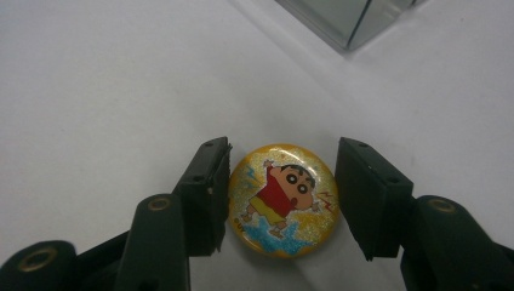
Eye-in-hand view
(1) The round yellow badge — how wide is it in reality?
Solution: My estimate is 35 mm.
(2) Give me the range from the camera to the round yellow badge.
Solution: Estimated at 87 mm.
